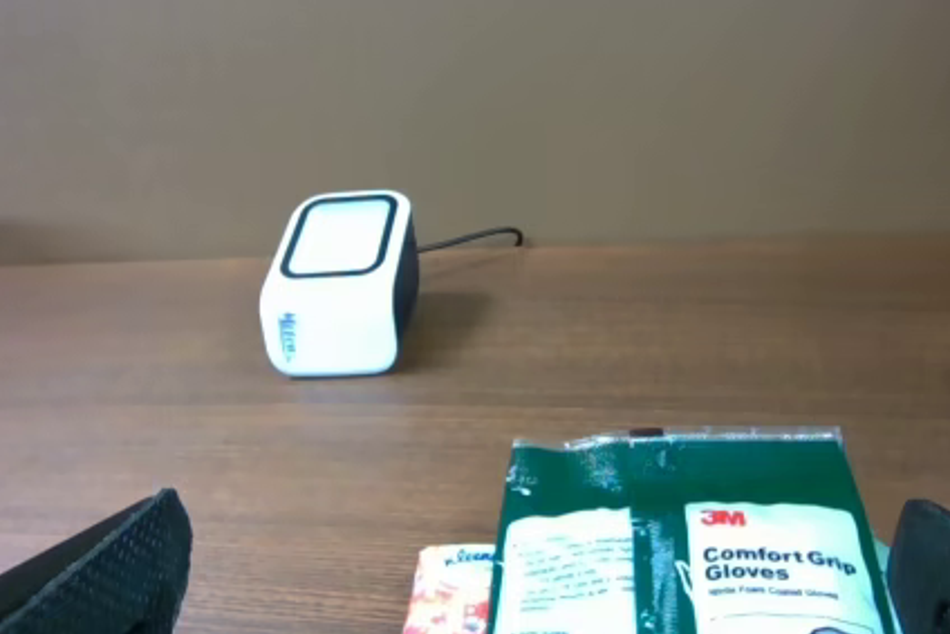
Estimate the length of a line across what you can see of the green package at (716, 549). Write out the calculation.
Real size ≈ 13.2 cm
Edge pixels: (498, 549), (872, 549)
Size in the image = 872 - 498 = 374 px
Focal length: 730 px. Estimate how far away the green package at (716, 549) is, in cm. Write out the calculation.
Depth = focal length * real size / size in the image = 730 * 13.2 / 374 = 25.8 cm
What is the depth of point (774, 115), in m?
0.57
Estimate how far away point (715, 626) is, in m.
0.23
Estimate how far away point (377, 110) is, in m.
0.61
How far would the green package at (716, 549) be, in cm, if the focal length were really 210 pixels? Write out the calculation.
Depth = focal length * real size / size in the image = 210 * 13.2 / 374 = 7.4 cm
